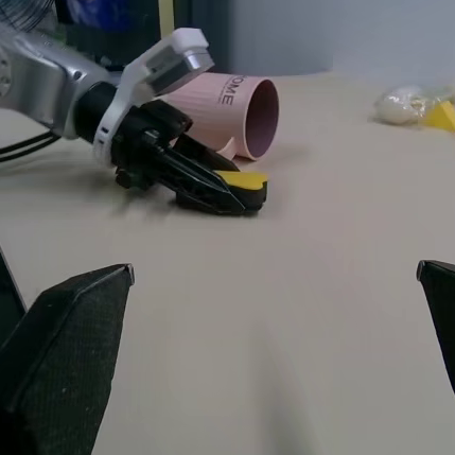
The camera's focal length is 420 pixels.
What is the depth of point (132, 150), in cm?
30.1
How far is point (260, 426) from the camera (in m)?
0.18
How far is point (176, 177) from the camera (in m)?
0.31
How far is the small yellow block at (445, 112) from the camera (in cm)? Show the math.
Actual span ≈ 3.9 cm
Edge pixels: (442, 128), (448, 101)
Span in the image = √((448 − 442)² + (128 − 101)²) = 28 px
Distance from the camera = focal length × actual span ÷ span in the image = 420 × 3.9 ÷ 28 = 58.5 cm
